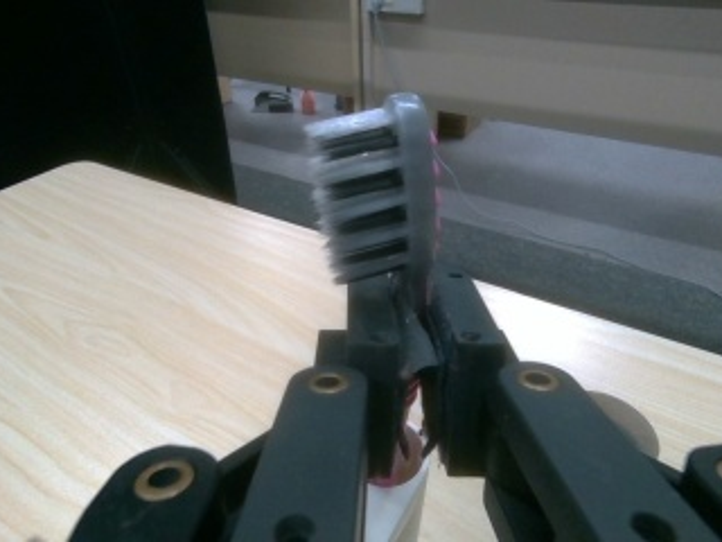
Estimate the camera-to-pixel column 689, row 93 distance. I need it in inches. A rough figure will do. Roughly 46 inches from the viewpoint.
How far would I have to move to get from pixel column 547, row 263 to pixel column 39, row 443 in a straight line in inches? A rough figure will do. About 55 inches.
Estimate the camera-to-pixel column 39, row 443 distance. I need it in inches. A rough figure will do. The depth is 10 inches.
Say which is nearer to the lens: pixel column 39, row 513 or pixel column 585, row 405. It looks like pixel column 585, row 405 is nearer.
